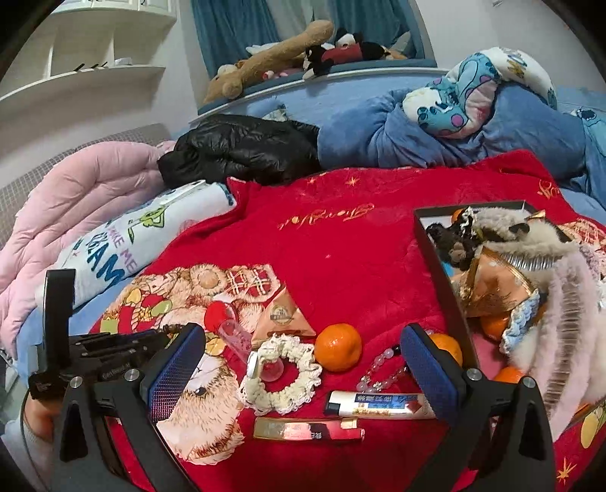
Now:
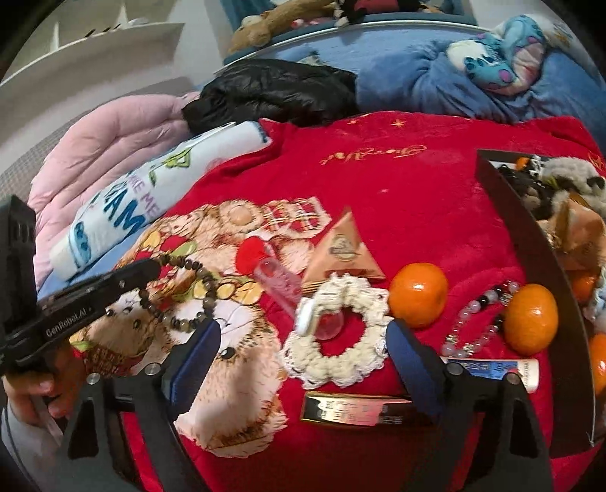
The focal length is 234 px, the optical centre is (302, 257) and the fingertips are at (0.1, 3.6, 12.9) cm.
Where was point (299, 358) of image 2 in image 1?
[250, 393]
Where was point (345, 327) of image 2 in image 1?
[285, 372]
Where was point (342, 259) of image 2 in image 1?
[280, 323]
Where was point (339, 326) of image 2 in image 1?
[280, 371]
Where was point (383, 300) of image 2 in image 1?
[310, 352]
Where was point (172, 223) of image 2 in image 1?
[150, 283]
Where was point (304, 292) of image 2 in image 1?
[253, 347]
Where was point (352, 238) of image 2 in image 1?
[288, 307]
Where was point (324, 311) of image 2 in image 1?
[266, 360]
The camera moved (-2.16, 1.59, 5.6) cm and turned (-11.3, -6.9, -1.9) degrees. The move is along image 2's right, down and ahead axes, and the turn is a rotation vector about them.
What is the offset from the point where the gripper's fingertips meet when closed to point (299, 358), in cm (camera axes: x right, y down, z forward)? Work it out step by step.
In image 1: (250, 393)
Lens distortion: too large to triangulate
Depth by eye ≈ 12.1 cm
Right of the camera ≈ -0.1 cm
Down from the camera ≈ 5.6 cm
From the fingertips = (right, down, depth) − fingertips = (-0.1, 5.6, 12.1) − (0.1, 3.6, 12.9) = (-0.2, 2.0, -0.8) cm
Would the fingertips close on that exact spot? maybe
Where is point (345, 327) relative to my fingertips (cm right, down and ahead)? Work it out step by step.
In image 1: (285, 372)
Lens distortion: too large to triangulate
Depth by eye ≈ 14.5 cm
Right of the camera ≈ 2.8 cm
Down from the camera ≈ 4.5 cm
From the fingertips = (right, down, depth) − fingertips = (2.8, 4.5, 14.5) − (0.1, 3.6, 12.9) = (2.7, 0.9, 1.6) cm
Would the fingertips close on that exact spot? maybe
